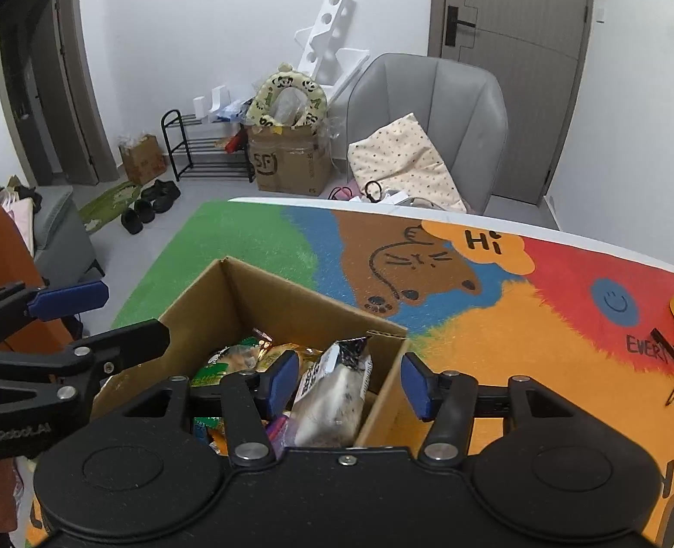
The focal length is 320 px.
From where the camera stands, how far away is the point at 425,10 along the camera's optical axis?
118.4cm

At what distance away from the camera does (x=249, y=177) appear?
193.9cm

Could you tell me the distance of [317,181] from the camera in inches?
68.45

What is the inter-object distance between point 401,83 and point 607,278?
0.76 meters

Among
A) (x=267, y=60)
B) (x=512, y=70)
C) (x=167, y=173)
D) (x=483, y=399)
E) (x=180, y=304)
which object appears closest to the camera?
(x=483, y=399)

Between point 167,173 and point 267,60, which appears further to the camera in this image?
point 167,173

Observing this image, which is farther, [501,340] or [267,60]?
[267,60]

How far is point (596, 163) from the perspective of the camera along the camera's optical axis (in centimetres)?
109.4

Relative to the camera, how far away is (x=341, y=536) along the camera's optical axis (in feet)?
0.12

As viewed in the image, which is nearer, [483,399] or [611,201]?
[483,399]

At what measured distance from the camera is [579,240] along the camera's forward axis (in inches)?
16.44

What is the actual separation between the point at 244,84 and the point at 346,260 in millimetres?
1802

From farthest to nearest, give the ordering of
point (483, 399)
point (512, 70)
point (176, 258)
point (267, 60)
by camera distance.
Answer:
point (267, 60), point (512, 70), point (176, 258), point (483, 399)

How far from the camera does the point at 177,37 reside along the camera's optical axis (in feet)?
4.76

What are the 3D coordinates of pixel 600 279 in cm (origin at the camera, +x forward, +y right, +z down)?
(35.3, 38.2, 0.6)

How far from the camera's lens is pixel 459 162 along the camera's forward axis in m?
0.86

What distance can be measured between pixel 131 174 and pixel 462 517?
2695mm

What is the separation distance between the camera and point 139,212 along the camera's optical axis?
170.8 centimetres

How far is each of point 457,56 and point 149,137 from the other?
2106 millimetres

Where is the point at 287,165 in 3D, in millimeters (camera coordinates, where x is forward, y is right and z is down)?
(1668, -268, -586)

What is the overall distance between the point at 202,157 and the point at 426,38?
1.66m

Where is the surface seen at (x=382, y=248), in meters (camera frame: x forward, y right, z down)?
(0.400, 0.057, -0.032)

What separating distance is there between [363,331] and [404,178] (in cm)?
75.4
